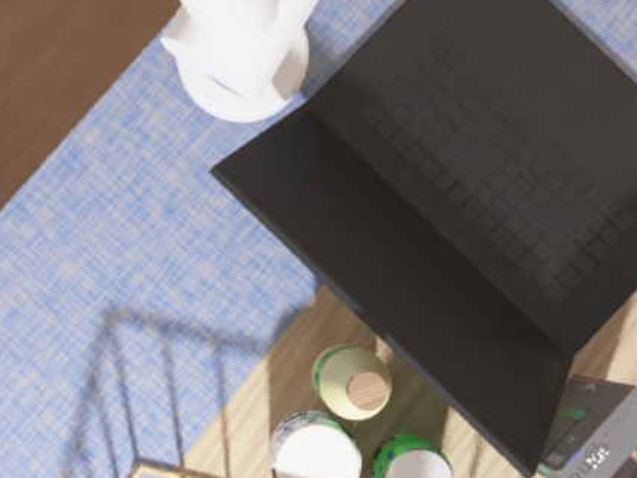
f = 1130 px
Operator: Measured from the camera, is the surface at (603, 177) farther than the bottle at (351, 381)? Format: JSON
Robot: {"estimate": true}
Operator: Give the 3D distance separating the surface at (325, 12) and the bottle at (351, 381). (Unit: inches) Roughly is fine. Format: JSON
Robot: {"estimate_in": 17}
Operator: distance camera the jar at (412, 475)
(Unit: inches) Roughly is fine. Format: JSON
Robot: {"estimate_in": 39}
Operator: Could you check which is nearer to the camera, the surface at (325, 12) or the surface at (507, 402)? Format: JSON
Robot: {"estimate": "surface at (507, 402)"}
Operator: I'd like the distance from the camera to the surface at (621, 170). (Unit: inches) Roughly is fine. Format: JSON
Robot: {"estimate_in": 44}
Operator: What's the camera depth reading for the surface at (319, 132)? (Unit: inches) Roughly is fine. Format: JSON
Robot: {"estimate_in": 42}
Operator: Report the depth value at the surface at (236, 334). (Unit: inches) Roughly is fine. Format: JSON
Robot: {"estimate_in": 43}
